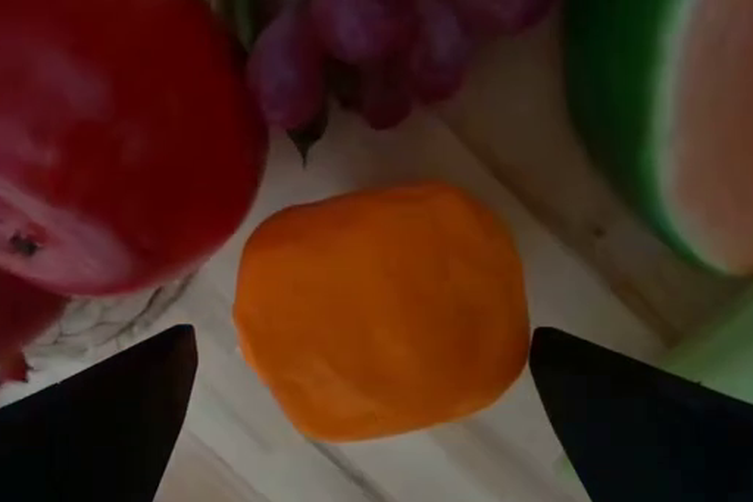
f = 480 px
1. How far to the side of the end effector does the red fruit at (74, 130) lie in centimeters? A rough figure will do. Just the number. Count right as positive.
-6
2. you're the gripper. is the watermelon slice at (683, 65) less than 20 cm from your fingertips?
Yep.
